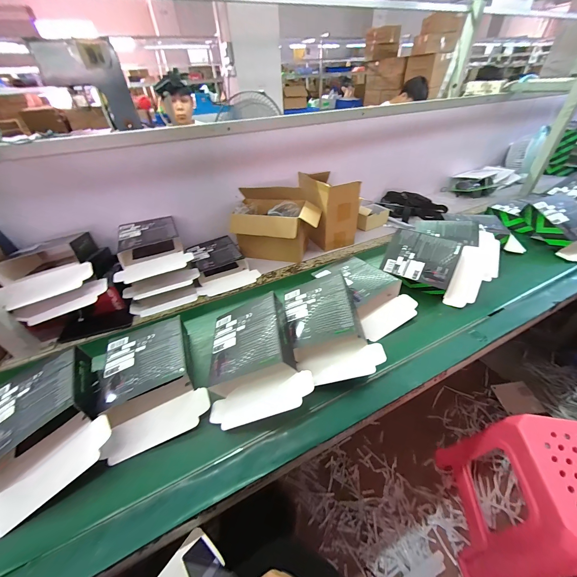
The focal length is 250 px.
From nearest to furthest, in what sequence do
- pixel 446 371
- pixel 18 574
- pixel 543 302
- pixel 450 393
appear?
pixel 18 574 < pixel 446 371 < pixel 543 302 < pixel 450 393

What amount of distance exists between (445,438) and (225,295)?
1.167m

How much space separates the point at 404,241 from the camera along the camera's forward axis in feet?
2.492

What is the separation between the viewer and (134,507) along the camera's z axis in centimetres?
37.8

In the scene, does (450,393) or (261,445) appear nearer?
(261,445)

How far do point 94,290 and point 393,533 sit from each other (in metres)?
1.231

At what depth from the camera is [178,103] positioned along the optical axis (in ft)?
4.971

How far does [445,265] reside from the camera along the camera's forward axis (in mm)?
686

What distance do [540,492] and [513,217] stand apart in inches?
35.64

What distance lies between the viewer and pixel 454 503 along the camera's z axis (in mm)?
959

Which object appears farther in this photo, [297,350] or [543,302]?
[543,302]

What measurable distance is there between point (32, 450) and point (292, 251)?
30.57 inches

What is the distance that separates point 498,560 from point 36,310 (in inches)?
54.55

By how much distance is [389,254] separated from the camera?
2.481 ft

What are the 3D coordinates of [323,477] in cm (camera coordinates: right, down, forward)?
(14.7, 78.2, 104.0)

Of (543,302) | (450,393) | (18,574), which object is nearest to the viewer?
(18,574)

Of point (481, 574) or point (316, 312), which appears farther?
point (481, 574)

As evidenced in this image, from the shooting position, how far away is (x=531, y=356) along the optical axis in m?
1.372

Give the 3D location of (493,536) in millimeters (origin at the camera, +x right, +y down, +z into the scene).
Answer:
(605, 732, 740)

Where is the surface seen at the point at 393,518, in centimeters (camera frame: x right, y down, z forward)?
(38.3, 83.7, 91.2)

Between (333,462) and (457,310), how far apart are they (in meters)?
0.825

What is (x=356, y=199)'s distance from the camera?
85.6cm

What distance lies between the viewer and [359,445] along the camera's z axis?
109.8 cm
